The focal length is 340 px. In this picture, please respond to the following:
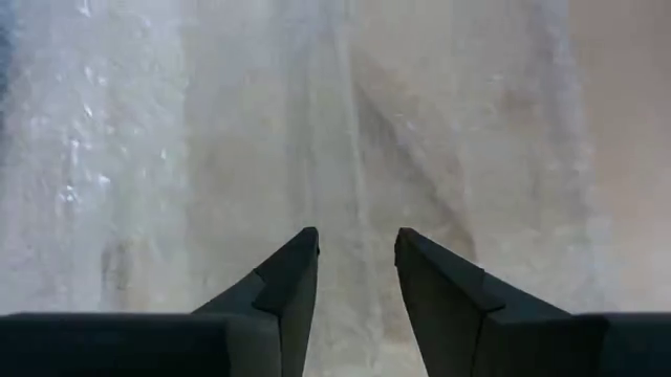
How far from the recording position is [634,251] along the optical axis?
5.50 inches

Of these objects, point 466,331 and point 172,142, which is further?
point 172,142

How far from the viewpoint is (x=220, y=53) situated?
0.169m

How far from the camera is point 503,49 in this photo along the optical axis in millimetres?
159

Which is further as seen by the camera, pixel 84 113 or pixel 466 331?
pixel 84 113

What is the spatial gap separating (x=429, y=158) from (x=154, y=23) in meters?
0.156

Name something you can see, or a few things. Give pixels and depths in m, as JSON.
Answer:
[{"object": "wrap", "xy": [210, 136], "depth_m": 0.162}]

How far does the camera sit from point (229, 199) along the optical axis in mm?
156

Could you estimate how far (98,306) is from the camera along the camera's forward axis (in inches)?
5.98

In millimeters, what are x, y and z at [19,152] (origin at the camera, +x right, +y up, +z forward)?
(-157, 19, 168)

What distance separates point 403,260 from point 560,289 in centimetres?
8.7

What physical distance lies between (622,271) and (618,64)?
9.3cm

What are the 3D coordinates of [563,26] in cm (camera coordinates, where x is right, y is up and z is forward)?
(10.8, 7.7, 15.9)

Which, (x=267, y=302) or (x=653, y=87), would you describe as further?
(x=653, y=87)

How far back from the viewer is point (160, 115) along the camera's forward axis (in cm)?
16.6

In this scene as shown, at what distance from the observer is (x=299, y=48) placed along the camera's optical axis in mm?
167

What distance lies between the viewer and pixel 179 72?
0.554ft

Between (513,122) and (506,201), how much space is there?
0.121ft
